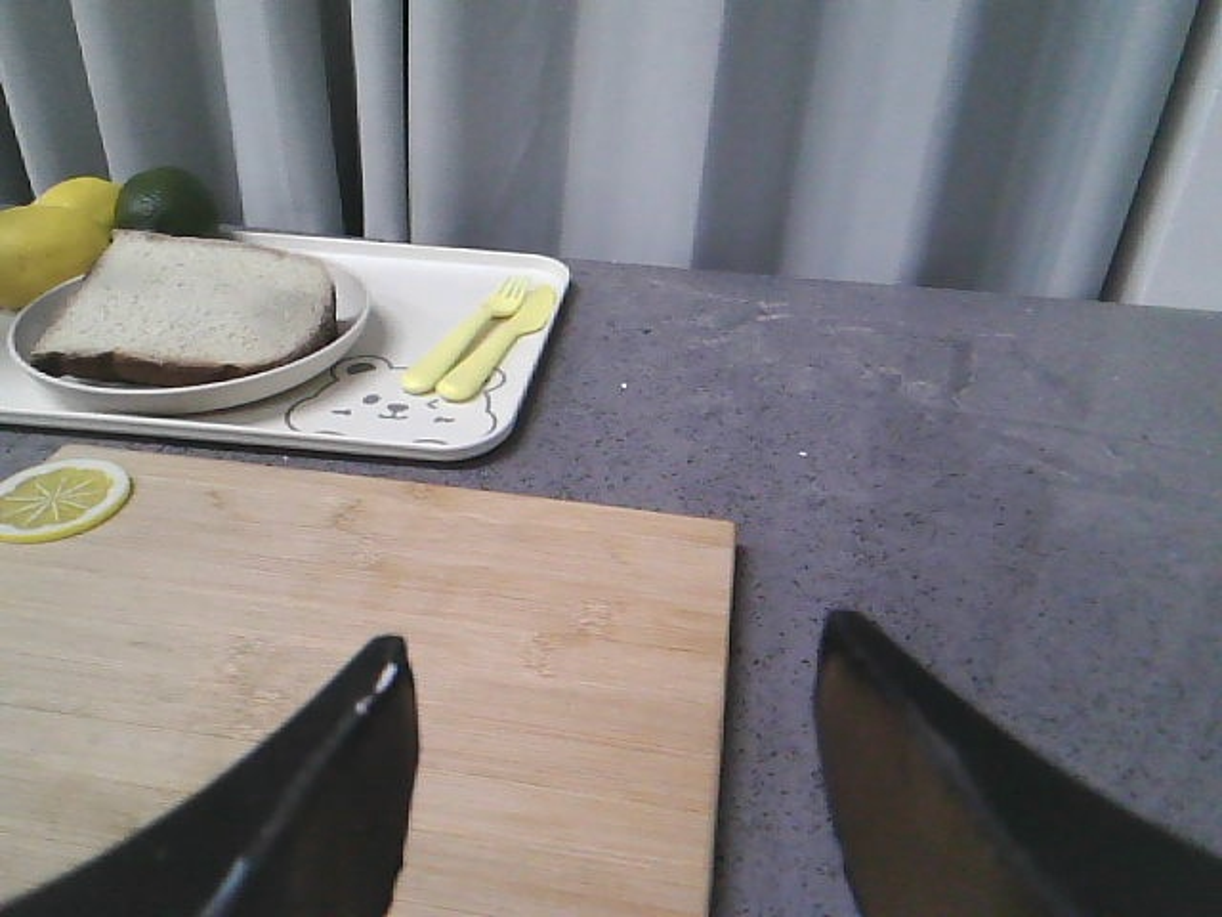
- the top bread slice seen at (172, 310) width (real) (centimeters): 14.3
